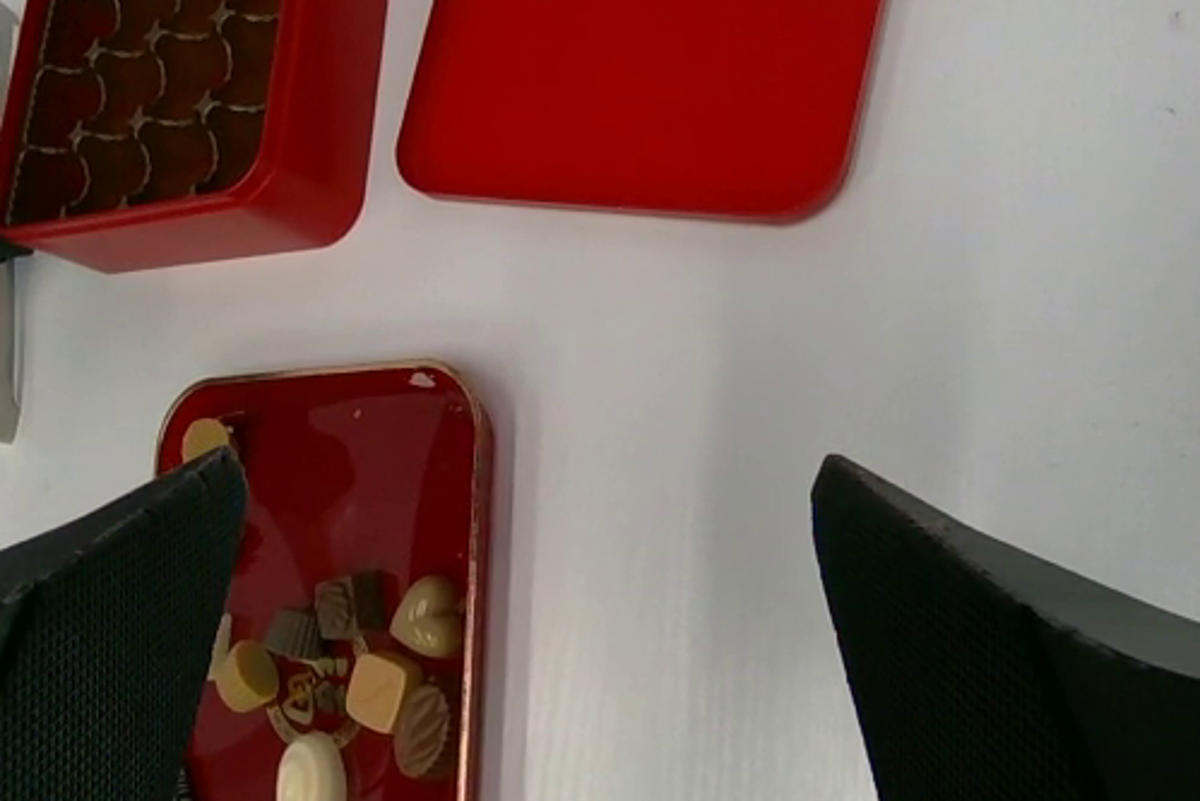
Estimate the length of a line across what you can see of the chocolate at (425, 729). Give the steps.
Real size ≈ 3.1 cm
Edge pixels: (425, 684), (425, 778)
Size in the image = 778 - 684 = 94 px
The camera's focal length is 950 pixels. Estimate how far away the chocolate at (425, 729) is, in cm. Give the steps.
Distance from the camera = focal length * real size / size in the image = 950 * 3.1 / 94 = 31.3 cm
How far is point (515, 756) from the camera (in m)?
0.321
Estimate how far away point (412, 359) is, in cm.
35.4
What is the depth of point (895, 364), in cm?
28.9
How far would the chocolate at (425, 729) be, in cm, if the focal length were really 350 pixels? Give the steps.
Distance from the camera = focal length * real size / size in the image = 350 * 3.1 / 94 = 11.5 cm
